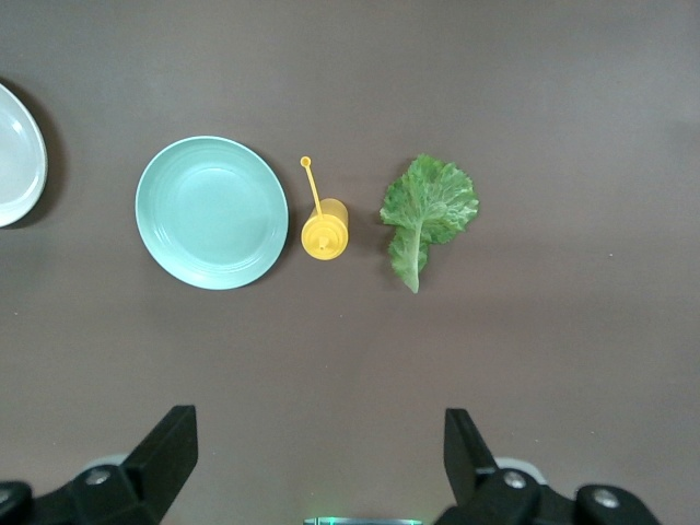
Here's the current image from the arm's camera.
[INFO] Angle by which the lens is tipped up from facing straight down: 14 deg
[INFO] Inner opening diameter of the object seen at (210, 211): 19 cm
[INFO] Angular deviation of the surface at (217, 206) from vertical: 89 deg
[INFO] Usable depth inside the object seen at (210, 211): 2 cm
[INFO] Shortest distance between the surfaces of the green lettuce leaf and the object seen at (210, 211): 12 cm
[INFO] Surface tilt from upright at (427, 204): 76 deg
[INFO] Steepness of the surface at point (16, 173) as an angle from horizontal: 20 deg
